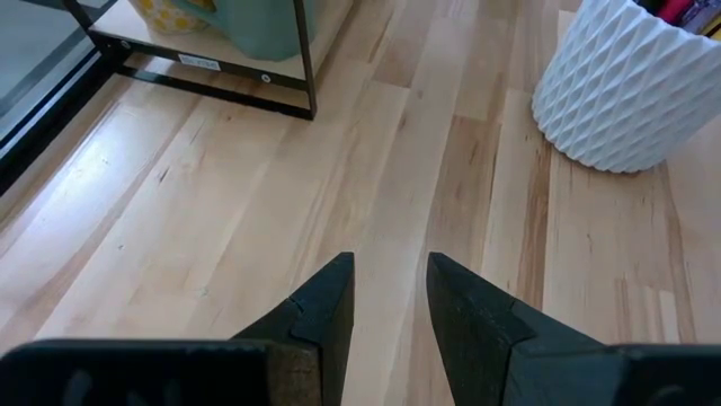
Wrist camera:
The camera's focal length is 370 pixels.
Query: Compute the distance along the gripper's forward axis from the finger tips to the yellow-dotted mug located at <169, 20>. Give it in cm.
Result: 22.9cm
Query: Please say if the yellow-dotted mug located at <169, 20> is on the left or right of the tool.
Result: left
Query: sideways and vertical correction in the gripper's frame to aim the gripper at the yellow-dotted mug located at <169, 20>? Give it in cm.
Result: left: 16.8cm and up: 9.7cm
